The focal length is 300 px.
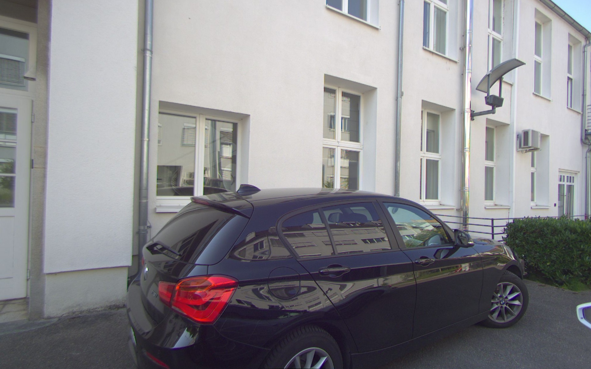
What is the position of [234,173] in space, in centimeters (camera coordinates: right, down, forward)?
(-107, -21, 517)

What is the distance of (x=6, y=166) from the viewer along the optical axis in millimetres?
3525

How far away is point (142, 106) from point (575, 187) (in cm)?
1557

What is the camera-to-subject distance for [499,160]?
30.7 feet

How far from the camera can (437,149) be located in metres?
8.06

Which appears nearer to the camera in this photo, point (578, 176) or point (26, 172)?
point (26, 172)

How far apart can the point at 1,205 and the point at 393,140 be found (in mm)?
6384

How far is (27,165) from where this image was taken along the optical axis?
307 cm

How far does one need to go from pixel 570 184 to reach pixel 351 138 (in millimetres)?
11076

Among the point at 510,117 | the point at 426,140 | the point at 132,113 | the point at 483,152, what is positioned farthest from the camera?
the point at 483,152

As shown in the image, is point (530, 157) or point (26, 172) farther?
point (530, 157)

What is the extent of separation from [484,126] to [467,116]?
7.13 ft

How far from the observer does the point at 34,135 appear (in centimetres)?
311

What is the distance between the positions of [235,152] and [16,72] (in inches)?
110

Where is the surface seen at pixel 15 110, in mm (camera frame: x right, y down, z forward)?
(-3342, -867, 3584)

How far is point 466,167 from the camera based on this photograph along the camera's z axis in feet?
26.6

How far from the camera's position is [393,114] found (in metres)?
6.52

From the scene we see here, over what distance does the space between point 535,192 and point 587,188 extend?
10.7 ft

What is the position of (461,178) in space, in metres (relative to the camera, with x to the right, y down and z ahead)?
(4.07, -0.19, 7.50)

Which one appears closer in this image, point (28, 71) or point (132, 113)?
point (28, 71)

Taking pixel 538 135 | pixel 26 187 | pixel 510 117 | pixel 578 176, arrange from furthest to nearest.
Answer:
pixel 578 176 > pixel 538 135 > pixel 510 117 > pixel 26 187

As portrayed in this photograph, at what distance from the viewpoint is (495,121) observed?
9.15 metres

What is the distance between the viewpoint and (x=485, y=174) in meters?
9.70
